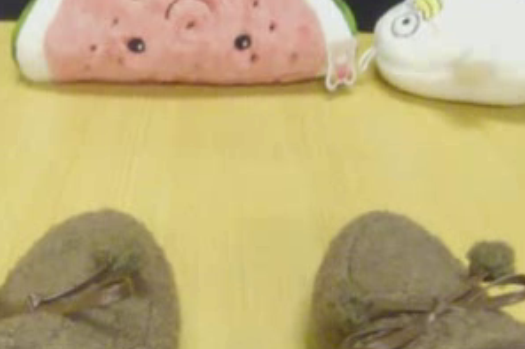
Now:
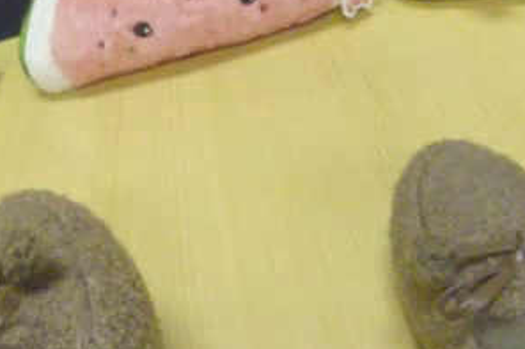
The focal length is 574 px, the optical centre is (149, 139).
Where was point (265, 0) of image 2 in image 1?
[257, 51]
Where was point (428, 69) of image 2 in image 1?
[386, 149]
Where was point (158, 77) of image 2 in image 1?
[135, 93]
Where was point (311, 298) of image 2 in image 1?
[220, 322]
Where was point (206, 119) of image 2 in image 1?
[167, 141]
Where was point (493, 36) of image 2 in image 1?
[457, 140]
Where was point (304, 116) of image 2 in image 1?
[259, 161]
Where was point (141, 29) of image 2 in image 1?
[135, 44]
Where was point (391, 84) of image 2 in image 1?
[348, 153]
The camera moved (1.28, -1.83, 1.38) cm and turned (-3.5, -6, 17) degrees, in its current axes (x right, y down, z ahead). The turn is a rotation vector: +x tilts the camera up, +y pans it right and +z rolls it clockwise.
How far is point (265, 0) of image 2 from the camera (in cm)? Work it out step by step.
In image 1: (257, 51)
Lens distortion: too large to triangulate
Depth ≈ 45.4 cm
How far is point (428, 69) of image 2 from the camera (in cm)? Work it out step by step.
In image 1: (386, 149)
Lens distortion: too large to triangulate
Depth ≈ 38.2 cm
